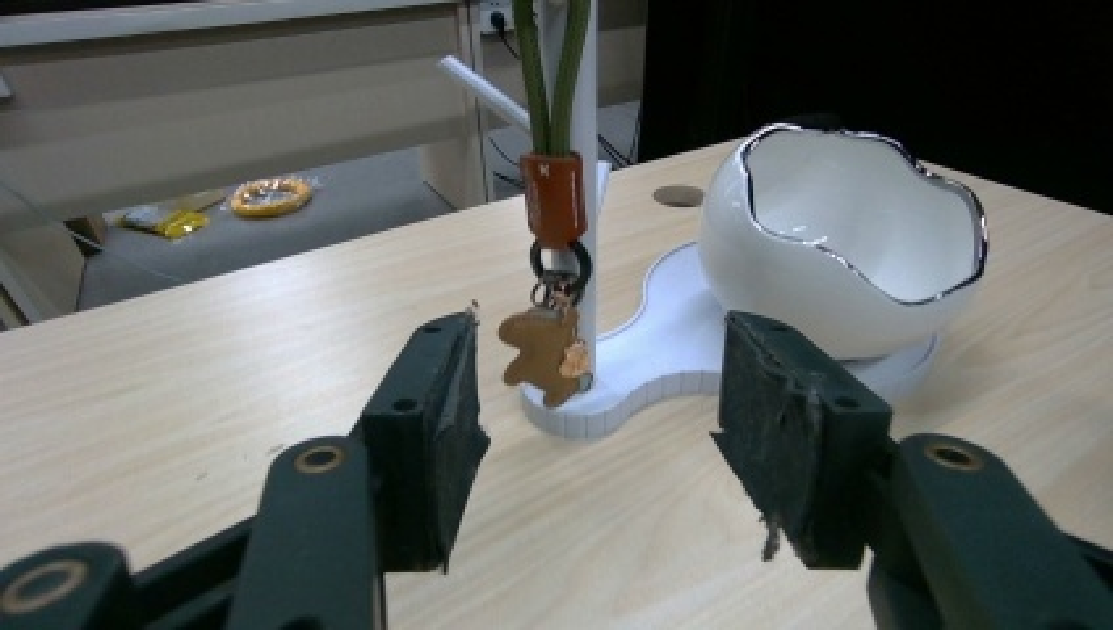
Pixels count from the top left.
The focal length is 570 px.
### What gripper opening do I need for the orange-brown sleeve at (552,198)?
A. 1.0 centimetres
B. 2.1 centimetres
B.

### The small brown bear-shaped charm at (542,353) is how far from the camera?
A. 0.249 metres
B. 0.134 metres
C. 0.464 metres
A.

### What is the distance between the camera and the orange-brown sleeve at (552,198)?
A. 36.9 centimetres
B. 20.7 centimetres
B.

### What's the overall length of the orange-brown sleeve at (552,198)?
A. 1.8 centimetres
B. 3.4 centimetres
B.

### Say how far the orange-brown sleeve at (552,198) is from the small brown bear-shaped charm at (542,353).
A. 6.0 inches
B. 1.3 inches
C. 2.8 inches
C.

